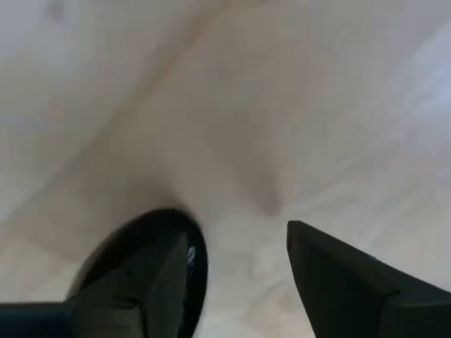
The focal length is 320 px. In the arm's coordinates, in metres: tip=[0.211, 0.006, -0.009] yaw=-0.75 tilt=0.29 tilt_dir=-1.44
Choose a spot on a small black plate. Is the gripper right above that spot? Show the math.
Small black plate: at (148, 226)
Spot straight below the gripper: (229, 222)
Gap right in the image ≈ -0.029 m
Gap up in the image ≈ 0.005 m
Image right, in the arm's axes = (cos(yaw), sin(yaw)) = (cos(-0.75), sin(-0.75)) = (0.732, -0.682)
Image up, in the arm's axes = (-sin(yaw), cos(yaw)) = (0.682, 0.732)
Move = gap right × image right + gap up × image up = -0.029 × (0.732, -0.682) + 0.005 × (0.682, 0.732) = (-0.018, 0.023) m
Target = tip + move = (0.211, 0.006) + (-0.018, 0.023) = (0.193, 0.029) m
Length of the move = √((-0.018)² + 0.023²) = 0.029 m
Lined up (within 0.02 m)? 0.029 ≥ 0.02, so no
